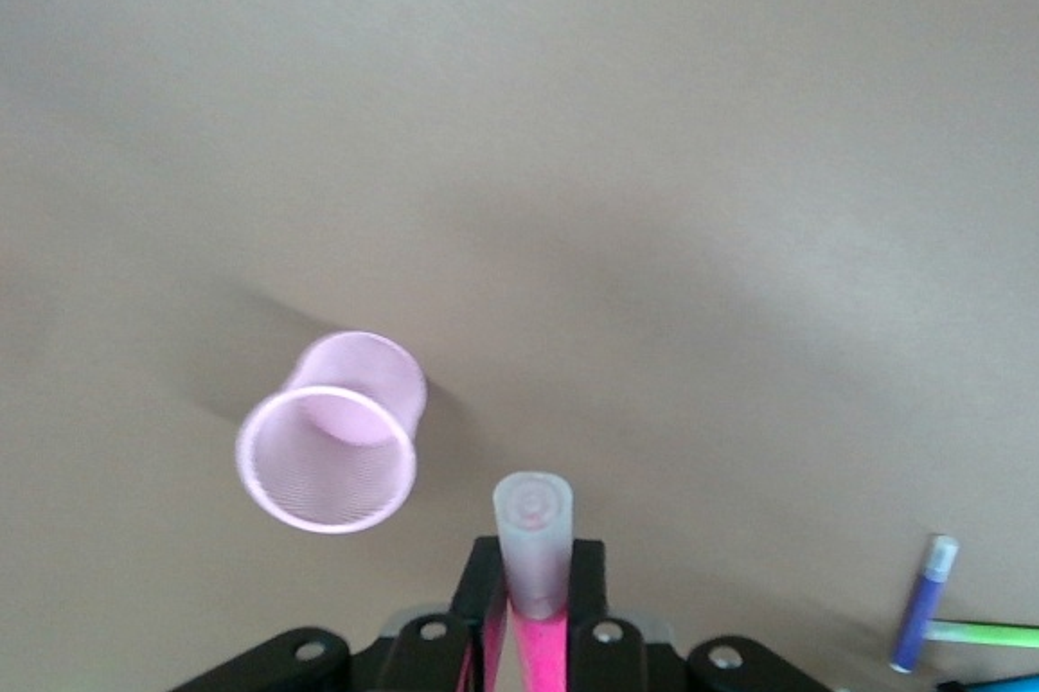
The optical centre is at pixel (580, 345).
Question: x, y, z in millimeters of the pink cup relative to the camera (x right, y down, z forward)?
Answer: (-162, 69, 444)

